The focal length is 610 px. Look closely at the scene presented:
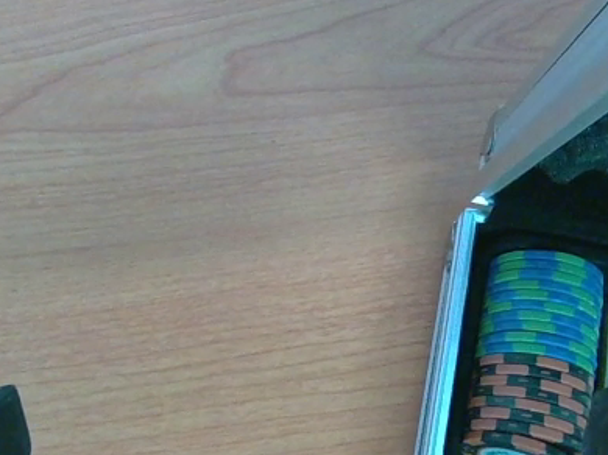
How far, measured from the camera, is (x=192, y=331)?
24.3cm

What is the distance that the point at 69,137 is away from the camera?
0.874 ft

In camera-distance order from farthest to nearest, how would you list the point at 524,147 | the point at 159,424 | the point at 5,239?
the point at 5,239, the point at 159,424, the point at 524,147

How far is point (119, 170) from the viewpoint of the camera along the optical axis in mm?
262

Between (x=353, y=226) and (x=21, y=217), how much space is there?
140 mm

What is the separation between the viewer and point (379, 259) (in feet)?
0.82

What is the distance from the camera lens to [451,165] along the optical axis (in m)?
0.26

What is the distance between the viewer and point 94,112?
270mm

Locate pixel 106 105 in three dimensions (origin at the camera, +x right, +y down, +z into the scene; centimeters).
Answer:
(-8.8, -5.5, 27.1)

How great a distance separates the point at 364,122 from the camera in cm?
26.7

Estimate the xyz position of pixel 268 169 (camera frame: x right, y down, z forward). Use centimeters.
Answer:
(-1.5, -2.5, 26.1)

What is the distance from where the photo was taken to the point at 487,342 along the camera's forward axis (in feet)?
0.68

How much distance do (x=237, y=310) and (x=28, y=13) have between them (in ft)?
0.58

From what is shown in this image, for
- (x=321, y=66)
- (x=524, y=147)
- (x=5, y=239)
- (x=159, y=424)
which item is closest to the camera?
(x=524, y=147)

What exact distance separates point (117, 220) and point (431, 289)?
13.2cm

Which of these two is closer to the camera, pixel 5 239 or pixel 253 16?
pixel 5 239

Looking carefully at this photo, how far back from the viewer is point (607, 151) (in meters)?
0.18

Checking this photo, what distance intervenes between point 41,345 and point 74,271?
1.22 inches

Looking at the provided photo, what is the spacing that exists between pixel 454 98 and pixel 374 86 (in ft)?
0.12

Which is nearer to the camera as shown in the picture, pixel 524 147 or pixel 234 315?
pixel 524 147

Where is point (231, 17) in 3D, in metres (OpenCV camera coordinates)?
(-0.034, -0.099, 0.283)

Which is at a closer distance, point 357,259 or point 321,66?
point 357,259

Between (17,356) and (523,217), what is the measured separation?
199 millimetres
